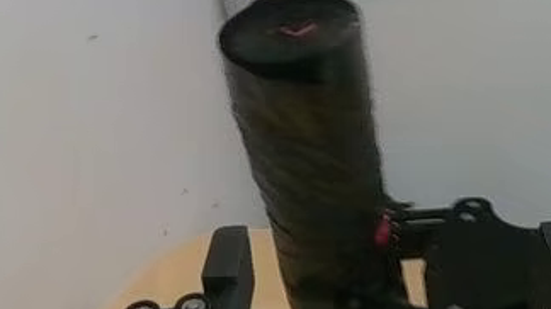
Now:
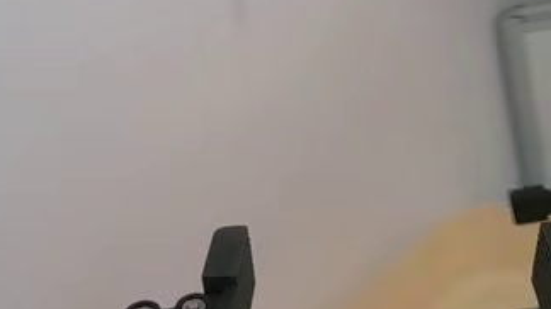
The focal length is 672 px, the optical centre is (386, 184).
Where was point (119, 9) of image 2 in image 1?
out of view
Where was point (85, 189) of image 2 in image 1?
out of view
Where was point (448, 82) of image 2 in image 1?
[166, 63]
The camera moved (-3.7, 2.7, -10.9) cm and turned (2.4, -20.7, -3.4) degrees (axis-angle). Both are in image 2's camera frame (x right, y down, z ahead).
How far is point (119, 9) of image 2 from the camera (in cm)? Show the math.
Match in image 1: out of view, so can't triangulate
Depth ≈ 42.6 cm
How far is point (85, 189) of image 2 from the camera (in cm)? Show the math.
Match in image 1: out of view, so can't triangulate
Depth ≈ 41.6 cm
